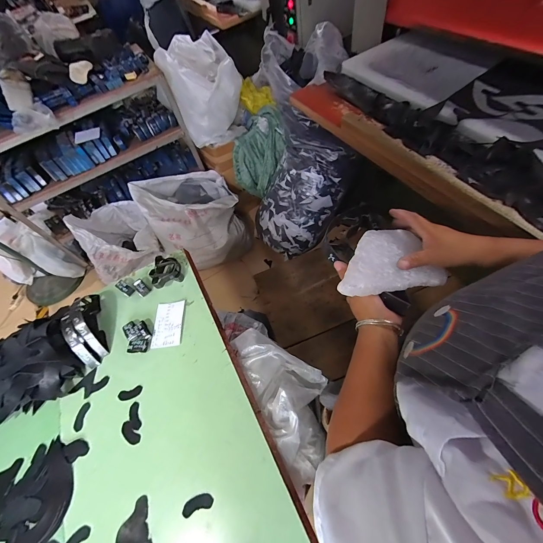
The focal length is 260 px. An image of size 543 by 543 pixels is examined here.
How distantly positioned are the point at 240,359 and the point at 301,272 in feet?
2.830

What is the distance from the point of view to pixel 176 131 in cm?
154.0

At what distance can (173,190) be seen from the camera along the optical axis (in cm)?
172.5

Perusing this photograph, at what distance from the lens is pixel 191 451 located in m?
0.670

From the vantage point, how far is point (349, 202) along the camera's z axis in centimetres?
162.8

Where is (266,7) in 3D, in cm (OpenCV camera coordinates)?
(-2.7, -131.1, 130.4)

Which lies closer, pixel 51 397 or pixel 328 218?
pixel 51 397

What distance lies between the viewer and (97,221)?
63.30 inches

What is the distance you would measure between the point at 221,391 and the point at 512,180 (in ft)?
2.913

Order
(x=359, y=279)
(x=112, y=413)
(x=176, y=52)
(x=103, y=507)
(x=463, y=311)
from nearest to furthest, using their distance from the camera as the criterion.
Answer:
(x=463, y=311), (x=359, y=279), (x=103, y=507), (x=112, y=413), (x=176, y=52)

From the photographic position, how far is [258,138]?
5.285 ft

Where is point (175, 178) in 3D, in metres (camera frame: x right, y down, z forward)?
(-0.619, -0.599, 1.688)

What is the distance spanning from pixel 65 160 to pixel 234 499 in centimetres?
166.5

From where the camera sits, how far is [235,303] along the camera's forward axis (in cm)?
168.0

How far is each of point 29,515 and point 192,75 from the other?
5.442 ft

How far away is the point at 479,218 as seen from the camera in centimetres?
55.4

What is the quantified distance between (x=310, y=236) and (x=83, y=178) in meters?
1.347

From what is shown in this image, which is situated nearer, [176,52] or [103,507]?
[103,507]

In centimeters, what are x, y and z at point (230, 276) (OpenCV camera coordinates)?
(-27.4, 3.0, 174.3)

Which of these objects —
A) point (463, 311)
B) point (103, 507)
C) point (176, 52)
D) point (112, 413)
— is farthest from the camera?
point (176, 52)

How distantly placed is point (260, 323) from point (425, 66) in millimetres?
1031

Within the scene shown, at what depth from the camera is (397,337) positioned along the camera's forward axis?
0.387 meters
